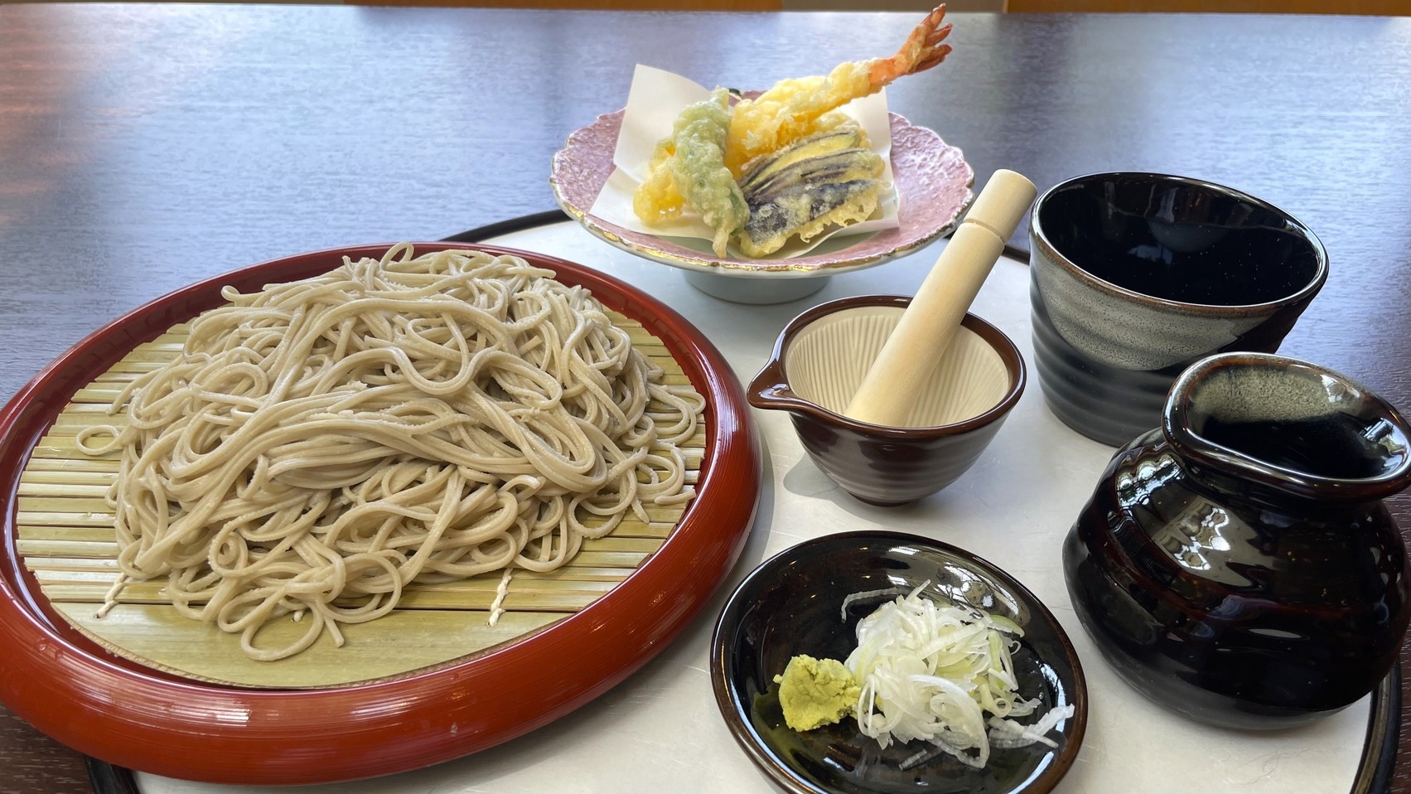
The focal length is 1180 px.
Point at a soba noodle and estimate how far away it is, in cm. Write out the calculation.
Location: (384, 440)
Endpoints: (108, 500), (688, 389)
Span in pixels = sqrt((688 - 108)^2 + (500 - 389)^2) = 591 px
Real span: about 16.7 cm
Distance from the camera = focal length * real span / span in pixels = 1180 * 16.7 / 591 = 33.3 cm
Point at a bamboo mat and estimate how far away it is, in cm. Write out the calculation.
Location: (371, 645)
Endpoints: (21, 549), (625, 577)
Span in pixels = sqrt((625 - 21)^2 + (577 - 549)^2) = 605 px
Real span: about 15.8 cm
Distance from the camera = focal length * real span / span in pixels = 1180 * 15.8 / 605 = 30.8 cm
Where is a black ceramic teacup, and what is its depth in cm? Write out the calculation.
Location: (1154, 291)
Endpoints: (1036, 347), (1302, 223)
Span in pixels = sqrt((1302 - 1036)^2 + (347 - 223)^2) = 293 px
Real span: about 9.0 cm
Distance from the camera = focal length * real span / span in pixels = 1180 * 9.0 / 293 = 36.2 cm
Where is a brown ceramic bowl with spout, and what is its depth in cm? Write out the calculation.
Location: (929, 428)
Endpoints: (756, 377), (1005, 416)
Span in pixels = sqrt((1005 - 756)^2 + (416 - 377)^2) = 252 px
Real span: about 7.5 cm
Distance from the camera = focal length * real span / span in pixels = 1180 * 7.5 / 252 = 35.1 cm
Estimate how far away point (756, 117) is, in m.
0.455
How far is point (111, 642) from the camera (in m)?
0.292
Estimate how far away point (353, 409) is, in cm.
33.3
